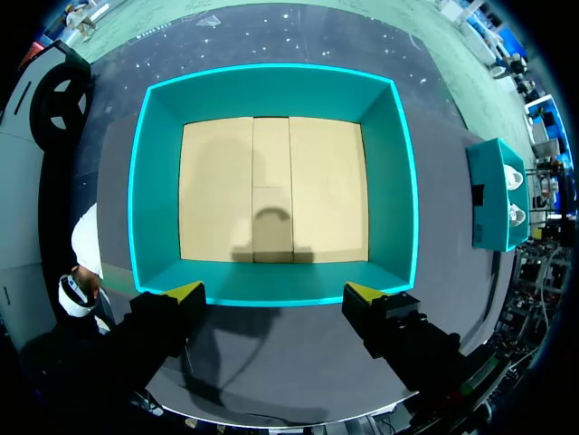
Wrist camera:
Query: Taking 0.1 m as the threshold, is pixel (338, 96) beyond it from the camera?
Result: yes
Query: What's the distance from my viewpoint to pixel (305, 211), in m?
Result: Pixel (305, 211) sits about 0.329 m away.
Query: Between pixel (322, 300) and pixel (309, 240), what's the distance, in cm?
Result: ~14.4 cm
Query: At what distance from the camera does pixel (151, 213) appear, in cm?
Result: Depth: 23.6 cm.
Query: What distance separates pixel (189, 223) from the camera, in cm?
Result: 32.3 cm from the camera.
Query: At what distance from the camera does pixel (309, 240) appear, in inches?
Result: Roughly 13.0 in.
